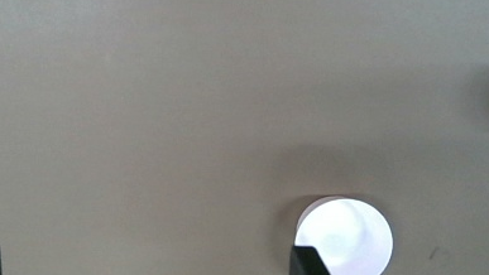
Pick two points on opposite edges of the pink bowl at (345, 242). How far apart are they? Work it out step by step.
Real size ≈ 12.6 cm
Edge pixels: (312, 204), (382, 272)
Apparent size = √((382 - 312)² + (272 - 204)²) = 98 px
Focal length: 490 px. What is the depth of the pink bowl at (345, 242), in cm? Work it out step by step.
Depth = focal length × real size / apparent size = 490 × 12.6 / 98 = 63.0 cm
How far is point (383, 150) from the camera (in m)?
0.623
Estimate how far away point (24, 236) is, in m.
0.655
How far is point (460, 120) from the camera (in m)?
0.614
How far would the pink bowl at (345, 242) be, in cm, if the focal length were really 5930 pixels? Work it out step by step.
Depth = focal length × real size / apparent size = 5930 × 12.6 / 98 = 762.4 cm
